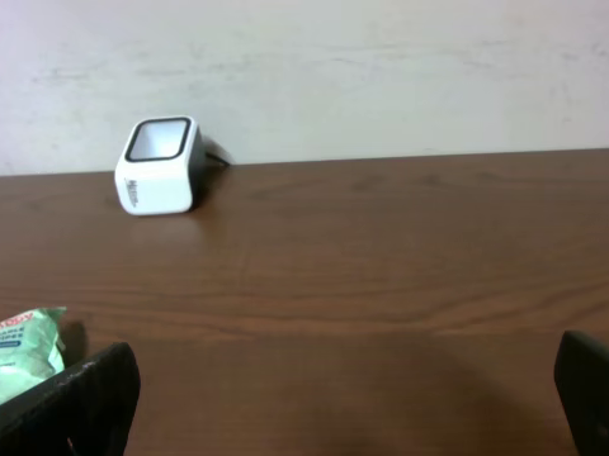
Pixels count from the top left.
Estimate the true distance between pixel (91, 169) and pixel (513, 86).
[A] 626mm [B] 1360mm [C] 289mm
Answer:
[A] 626mm
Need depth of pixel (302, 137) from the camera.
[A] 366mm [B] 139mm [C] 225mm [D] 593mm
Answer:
[D] 593mm
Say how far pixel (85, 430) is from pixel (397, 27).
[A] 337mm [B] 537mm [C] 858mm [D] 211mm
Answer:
[B] 537mm
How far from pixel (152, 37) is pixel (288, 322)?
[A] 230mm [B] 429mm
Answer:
[B] 429mm
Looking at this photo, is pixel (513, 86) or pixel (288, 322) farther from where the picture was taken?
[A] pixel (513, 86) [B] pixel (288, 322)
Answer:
[A] pixel (513, 86)
